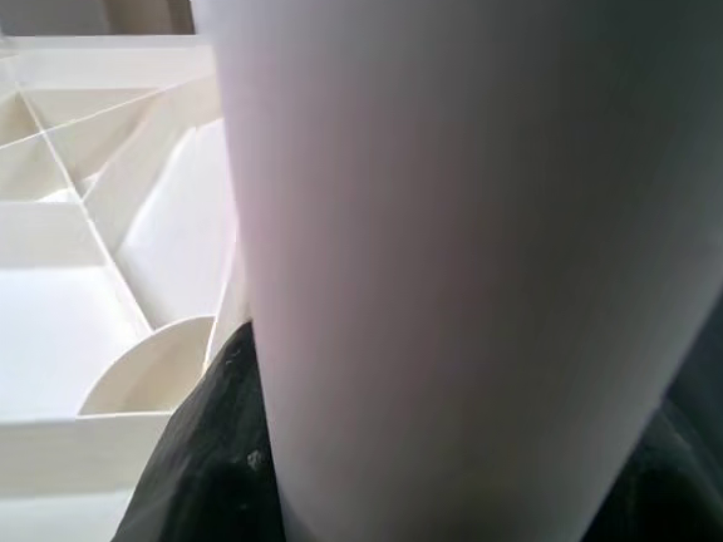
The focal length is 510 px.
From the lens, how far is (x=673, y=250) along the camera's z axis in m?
0.051

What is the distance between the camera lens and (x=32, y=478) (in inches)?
4.39

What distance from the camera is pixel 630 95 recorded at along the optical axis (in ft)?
0.131

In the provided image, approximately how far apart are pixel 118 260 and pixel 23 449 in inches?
3.72

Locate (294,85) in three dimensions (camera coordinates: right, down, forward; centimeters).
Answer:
(-0.6, -1.7, 4.5)

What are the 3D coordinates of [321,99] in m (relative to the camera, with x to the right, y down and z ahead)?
(-0.003, -0.015, 0.044)

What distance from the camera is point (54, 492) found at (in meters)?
0.113

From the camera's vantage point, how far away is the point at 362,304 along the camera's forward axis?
5.1 cm

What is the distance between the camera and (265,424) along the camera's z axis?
63 mm

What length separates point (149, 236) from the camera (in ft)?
0.678

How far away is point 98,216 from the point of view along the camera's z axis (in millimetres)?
217

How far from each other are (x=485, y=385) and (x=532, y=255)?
0.051 feet

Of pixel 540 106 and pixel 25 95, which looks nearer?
pixel 540 106

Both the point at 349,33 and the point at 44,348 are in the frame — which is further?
the point at 44,348

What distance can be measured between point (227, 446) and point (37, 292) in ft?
0.568

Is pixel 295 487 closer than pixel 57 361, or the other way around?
pixel 295 487

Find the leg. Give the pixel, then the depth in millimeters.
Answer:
(457, 249), 46 millimeters

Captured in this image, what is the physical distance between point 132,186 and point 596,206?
0.240m
